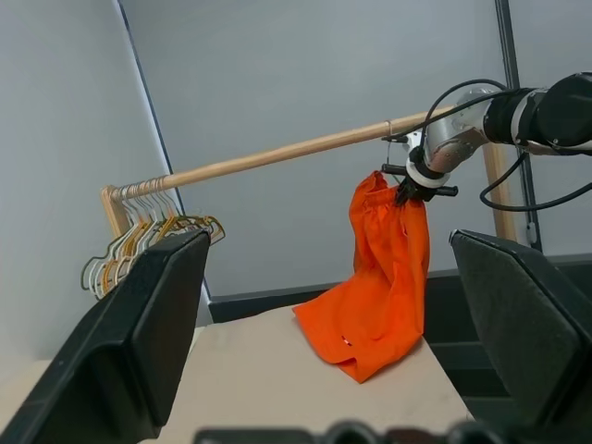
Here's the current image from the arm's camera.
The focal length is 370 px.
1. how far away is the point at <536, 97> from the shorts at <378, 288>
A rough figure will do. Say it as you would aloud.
three hundred ninety millimetres
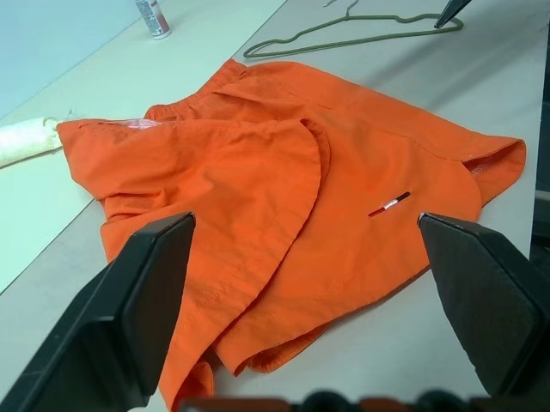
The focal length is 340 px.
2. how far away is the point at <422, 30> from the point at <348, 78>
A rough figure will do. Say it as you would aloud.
one hundred seventeen millimetres
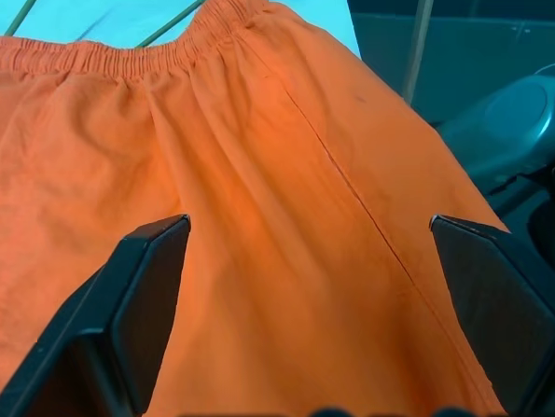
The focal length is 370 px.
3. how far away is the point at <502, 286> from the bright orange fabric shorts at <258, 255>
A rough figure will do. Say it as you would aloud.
one hundred three millimetres
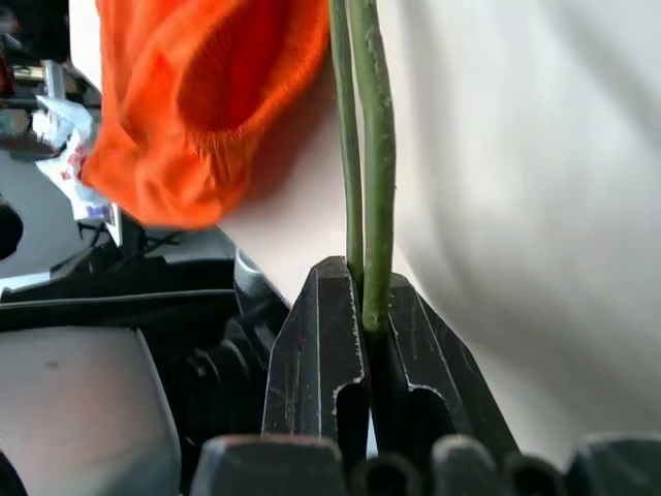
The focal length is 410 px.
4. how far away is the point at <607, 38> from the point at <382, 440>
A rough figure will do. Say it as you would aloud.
ninety-five millimetres
